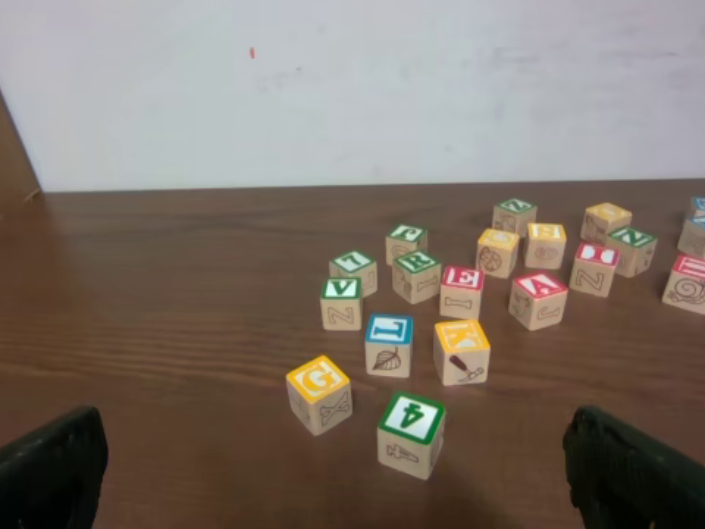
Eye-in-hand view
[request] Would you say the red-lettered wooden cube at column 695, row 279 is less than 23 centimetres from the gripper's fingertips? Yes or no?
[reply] No
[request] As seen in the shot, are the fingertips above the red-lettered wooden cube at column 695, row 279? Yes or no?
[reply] No
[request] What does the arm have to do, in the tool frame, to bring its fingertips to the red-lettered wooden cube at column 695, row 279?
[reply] 26.8 centimetres to the right, 9.0 centimetres down, 23.7 centimetres forward
